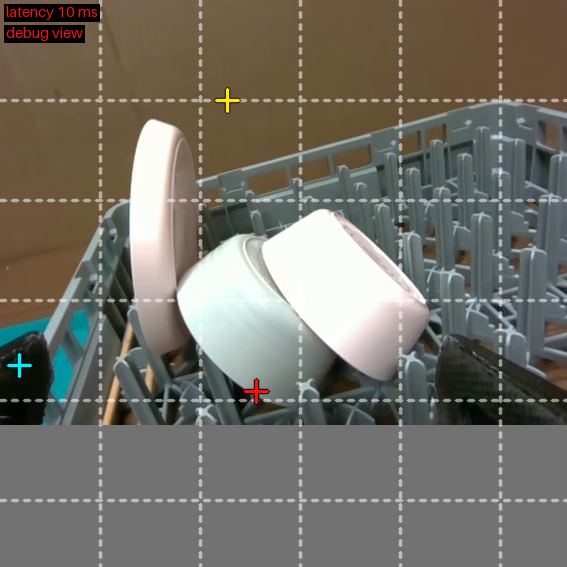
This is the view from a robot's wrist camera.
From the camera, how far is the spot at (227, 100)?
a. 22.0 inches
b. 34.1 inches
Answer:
a
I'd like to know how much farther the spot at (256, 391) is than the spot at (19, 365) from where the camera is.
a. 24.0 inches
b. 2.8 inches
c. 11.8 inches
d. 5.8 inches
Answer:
d
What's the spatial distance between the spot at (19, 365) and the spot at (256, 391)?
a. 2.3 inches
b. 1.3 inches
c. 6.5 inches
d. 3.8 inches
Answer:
c
